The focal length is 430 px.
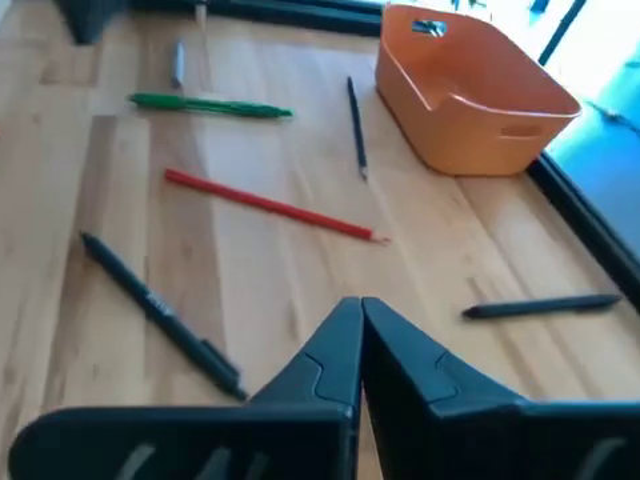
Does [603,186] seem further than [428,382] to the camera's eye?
Yes

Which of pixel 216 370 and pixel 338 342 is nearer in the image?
pixel 338 342

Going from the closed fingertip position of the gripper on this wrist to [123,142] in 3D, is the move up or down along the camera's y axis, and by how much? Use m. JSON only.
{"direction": "up", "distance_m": 0.094}

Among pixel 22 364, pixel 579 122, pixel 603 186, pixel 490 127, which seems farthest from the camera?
pixel 579 122

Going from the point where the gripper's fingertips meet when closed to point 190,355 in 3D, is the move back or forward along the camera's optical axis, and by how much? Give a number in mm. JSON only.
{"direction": "forward", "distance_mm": 122}

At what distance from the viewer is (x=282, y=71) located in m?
0.465

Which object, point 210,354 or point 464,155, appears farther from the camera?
point 464,155

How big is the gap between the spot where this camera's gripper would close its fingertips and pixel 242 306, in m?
0.165

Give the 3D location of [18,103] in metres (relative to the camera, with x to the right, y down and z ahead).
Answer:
(-0.236, -0.107, 0.337)

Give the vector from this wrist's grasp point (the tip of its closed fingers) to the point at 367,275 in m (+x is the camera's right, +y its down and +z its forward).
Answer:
(0.021, 0.006, 0.191)

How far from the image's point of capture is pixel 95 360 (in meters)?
0.220

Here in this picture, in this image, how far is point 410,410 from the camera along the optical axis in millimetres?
66

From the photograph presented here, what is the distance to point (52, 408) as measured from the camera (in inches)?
7.91

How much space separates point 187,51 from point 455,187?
30.5 centimetres

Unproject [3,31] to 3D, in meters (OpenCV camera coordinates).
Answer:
(-0.291, -0.192, 0.396)

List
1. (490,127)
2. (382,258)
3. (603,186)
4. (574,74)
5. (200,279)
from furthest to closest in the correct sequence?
1. (574,74)
2. (603,186)
3. (490,127)
4. (382,258)
5. (200,279)

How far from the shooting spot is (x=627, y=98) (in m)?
3.115

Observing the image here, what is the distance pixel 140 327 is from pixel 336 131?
258 mm

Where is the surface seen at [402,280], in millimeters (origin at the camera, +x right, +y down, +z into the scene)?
(58, 29, 305)

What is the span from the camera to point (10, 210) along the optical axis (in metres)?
0.269

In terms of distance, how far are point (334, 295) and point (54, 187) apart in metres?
0.200

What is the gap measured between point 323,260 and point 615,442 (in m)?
0.267

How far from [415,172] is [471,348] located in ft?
0.581

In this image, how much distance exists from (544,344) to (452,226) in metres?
0.114

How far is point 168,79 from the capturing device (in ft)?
1.333

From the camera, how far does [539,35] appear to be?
3290 mm

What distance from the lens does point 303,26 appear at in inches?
21.78
